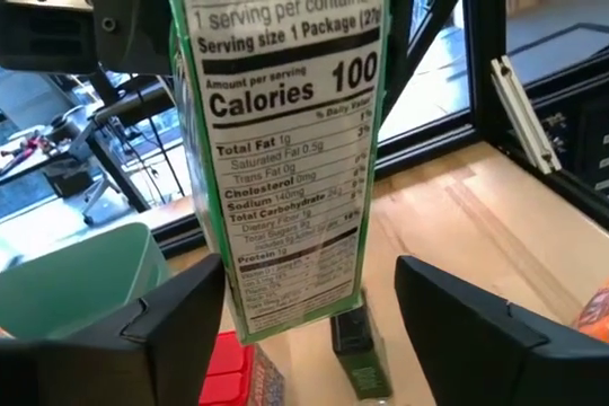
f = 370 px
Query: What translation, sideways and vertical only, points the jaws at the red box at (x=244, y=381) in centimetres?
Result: 3.5cm to the left, 16.7cm down
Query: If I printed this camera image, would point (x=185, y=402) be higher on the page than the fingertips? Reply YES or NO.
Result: NO
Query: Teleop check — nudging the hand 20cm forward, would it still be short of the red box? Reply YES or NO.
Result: NO
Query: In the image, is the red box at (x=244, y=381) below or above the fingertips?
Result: below
